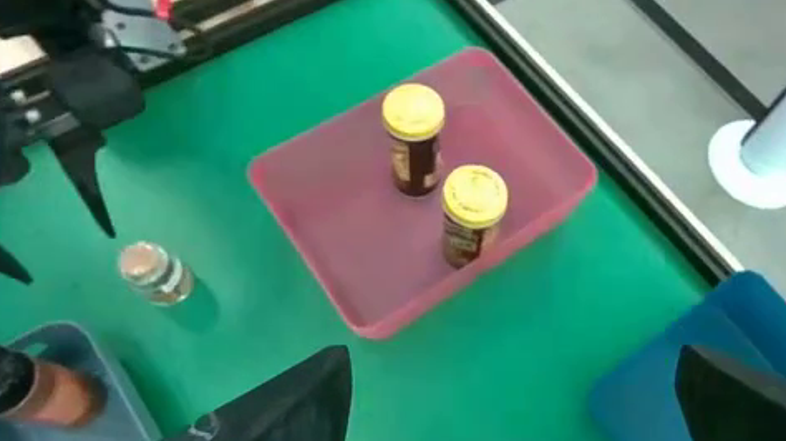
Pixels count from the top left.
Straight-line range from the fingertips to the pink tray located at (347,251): seventeen inches.
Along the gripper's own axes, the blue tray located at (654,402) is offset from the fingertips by six inches right, eight inches down and twelve inches forward.
